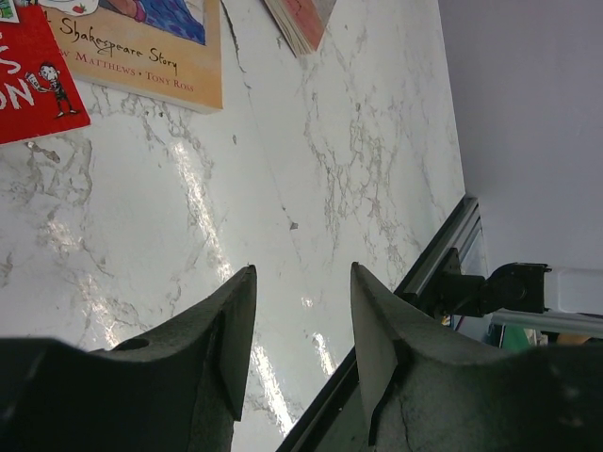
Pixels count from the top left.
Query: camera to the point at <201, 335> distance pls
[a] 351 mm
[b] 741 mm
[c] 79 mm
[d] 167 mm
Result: c
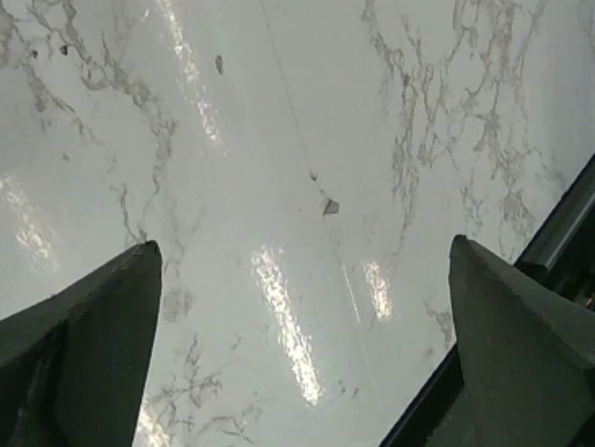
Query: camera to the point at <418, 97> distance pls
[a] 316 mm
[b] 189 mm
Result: a
